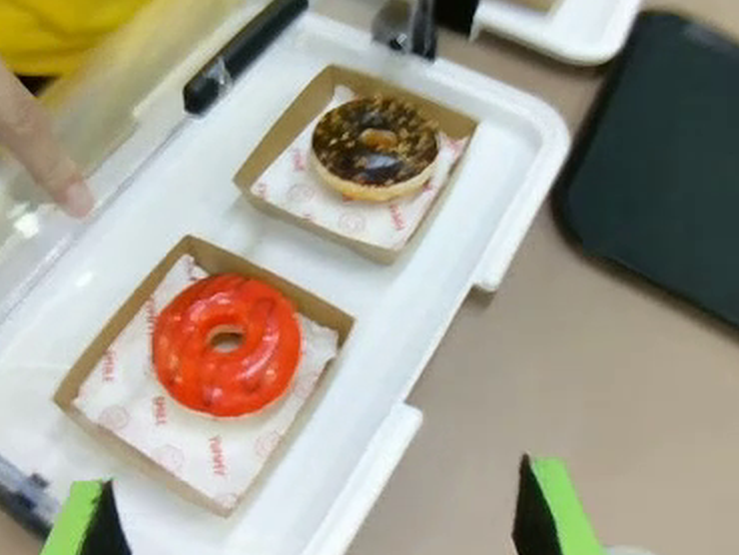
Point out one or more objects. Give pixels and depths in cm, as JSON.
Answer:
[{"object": "red donut", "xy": [227, 343], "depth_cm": 43.8}]

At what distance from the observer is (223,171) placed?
532 mm

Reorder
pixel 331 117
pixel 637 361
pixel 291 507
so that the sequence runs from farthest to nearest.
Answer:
pixel 331 117
pixel 637 361
pixel 291 507

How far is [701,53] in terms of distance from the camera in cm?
65.4

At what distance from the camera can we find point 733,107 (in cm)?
61.4

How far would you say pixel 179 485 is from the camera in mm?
392

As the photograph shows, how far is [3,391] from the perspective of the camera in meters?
0.426

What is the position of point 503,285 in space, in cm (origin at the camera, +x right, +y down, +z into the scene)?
(9.3, 0.6, 49.4)

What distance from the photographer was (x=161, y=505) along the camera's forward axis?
39.6 centimetres

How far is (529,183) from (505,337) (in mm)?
119

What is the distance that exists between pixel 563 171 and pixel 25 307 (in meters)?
0.410

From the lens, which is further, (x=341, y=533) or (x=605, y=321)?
(x=605, y=321)

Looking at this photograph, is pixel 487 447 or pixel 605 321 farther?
pixel 605 321

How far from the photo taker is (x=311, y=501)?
40.4 cm

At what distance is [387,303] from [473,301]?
2.34 inches

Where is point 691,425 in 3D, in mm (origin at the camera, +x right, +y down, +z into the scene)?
(217, 97, 446)

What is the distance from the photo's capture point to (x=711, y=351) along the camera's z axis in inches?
18.76

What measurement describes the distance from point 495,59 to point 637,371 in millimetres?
305
